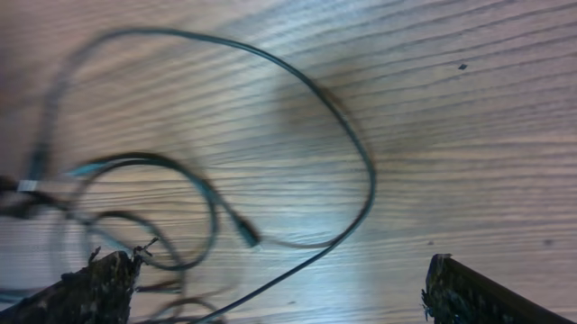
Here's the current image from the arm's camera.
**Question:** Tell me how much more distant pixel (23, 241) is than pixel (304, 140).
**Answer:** roughly 8.3 centimetres

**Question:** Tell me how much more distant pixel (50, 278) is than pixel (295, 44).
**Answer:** roughly 12.3 centimetres

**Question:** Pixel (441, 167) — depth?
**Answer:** roughly 23.0 centimetres

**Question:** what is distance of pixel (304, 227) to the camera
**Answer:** roughly 26.6 centimetres

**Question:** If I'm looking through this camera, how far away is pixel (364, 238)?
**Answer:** roughly 26.1 centimetres

